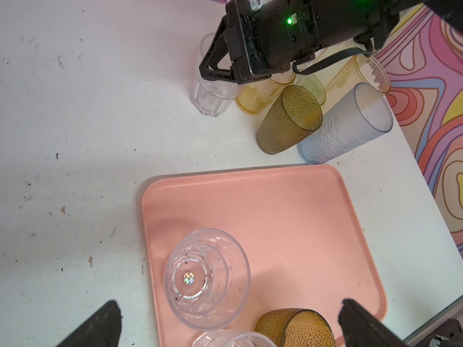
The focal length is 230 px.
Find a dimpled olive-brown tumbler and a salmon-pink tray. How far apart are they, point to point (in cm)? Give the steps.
Dimpled olive-brown tumbler: at (294, 117), depth: about 35.3 cm
Salmon-pink tray: at (285, 211), depth: about 38.1 cm
Gap across the image: about 14.0 cm
Depth gap = 38.1 - 35.3 = 2.8 cm
Straight-line distance = sqrt(gap across the image^2 + depth gap^2) = sqrt(14.0^2 + 2.8^2) = 14.3 cm
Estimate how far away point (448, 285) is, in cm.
49.3
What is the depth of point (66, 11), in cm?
34.4
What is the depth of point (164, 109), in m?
0.36
